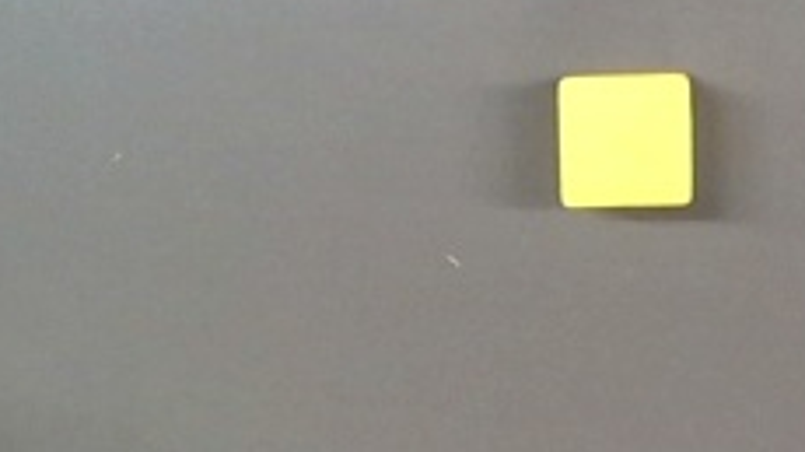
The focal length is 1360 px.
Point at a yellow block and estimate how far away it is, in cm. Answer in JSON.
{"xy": [628, 120], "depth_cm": 50.9}
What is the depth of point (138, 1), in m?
0.566
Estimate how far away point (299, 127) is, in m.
0.569
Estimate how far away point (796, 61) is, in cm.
55.2
